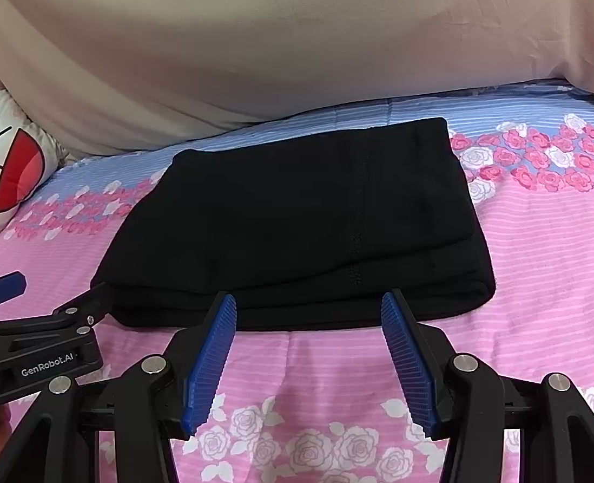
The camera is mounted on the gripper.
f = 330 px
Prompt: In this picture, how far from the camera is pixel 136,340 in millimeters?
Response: Roughly 244 millimetres.

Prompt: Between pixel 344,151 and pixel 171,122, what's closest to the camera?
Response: Pixel 344,151 is nearer the lens.

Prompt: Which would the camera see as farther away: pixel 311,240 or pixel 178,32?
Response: The more distant is pixel 178,32.

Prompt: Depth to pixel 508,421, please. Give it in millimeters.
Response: 64 millimetres, roughly.

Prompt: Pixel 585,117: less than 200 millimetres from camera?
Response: no

